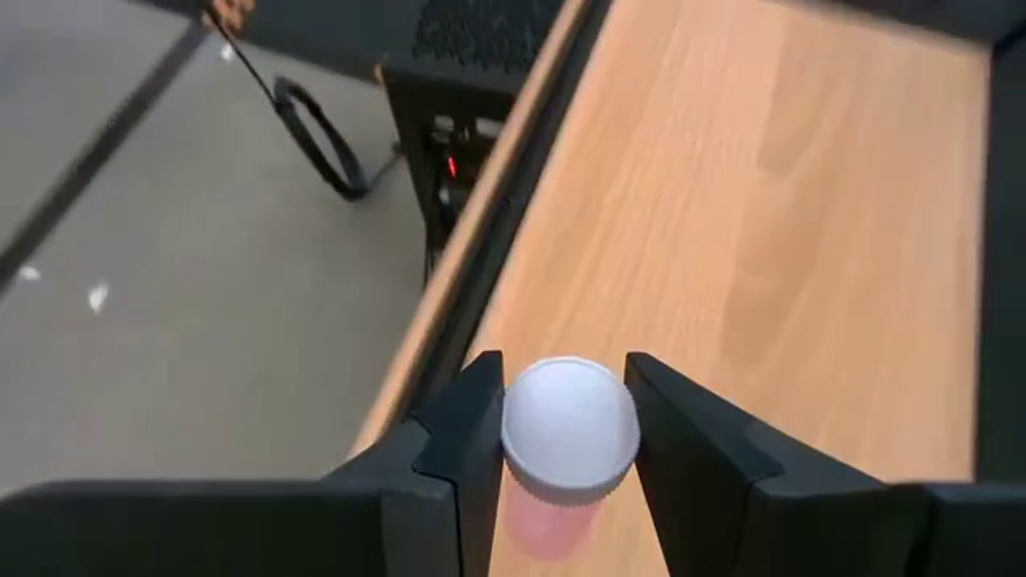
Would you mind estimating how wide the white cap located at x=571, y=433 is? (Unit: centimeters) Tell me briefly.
2.3 centimetres wide.

